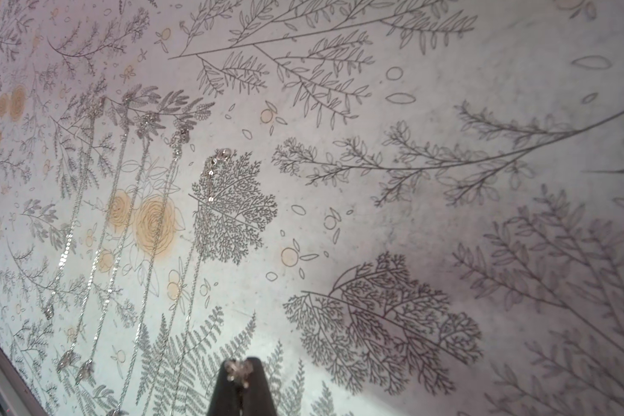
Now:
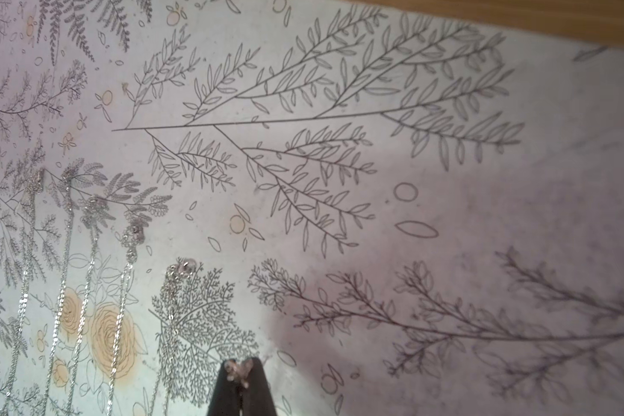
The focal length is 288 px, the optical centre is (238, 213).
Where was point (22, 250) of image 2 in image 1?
[79, 166]
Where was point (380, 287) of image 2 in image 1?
[372, 144]
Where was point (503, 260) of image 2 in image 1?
[459, 110]
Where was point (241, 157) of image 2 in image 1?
[273, 65]
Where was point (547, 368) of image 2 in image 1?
[484, 179]
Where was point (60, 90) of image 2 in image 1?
[125, 32]
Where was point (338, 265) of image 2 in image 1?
[342, 133]
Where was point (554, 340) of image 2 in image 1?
[490, 159]
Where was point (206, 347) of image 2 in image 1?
[234, 214]
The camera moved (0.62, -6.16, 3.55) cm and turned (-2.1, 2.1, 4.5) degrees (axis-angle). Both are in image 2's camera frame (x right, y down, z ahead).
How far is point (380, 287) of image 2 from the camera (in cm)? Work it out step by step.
Match in image 1: (372, 144)
Lens distortion: small
Without the rotation = (372, 144) rotated by (2.1, -2.1, -4.5) degrees = (354, 124)
Disparity in y = 124 - 287 = -163 px
Pixels from centre = 124 - 213 = -89 px
Depth = (focal length * move down - pixels from centre * move ahead) / disparity = (288 * (-6.16) - (-89) * 3.55) / (-163) = (-1774.08 - (-315.95)) / (-163) = -1458.13 / (-163) = 8.9 cm
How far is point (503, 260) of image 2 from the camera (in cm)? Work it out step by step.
Match in image 1: (459, 110)
Lens distortion: small, but non-square pixels can throw off triangulation
Depth ≈ 8.1 cm
